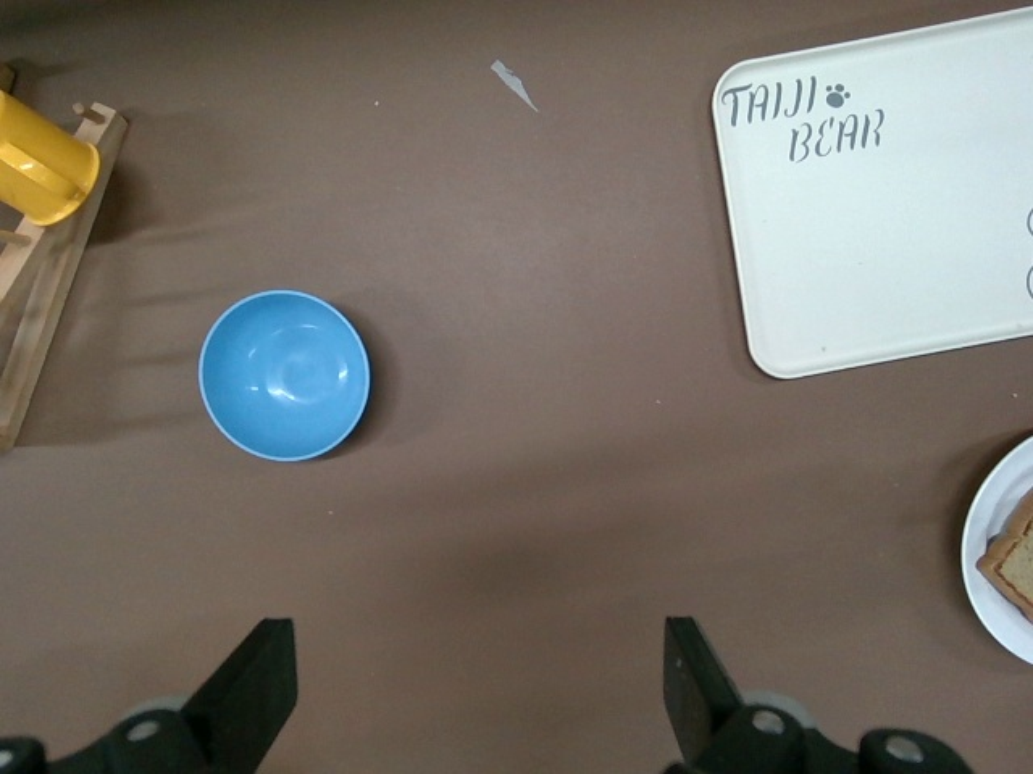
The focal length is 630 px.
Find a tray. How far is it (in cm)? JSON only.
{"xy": [896, 194], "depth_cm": 52.0}
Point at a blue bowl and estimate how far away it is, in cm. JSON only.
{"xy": [284, 376], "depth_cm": 52.4}
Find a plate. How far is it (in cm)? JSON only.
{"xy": [978, 520], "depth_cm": 52.0}
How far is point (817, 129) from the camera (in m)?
0.516
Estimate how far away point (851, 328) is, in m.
0.529
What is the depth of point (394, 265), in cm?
52.8
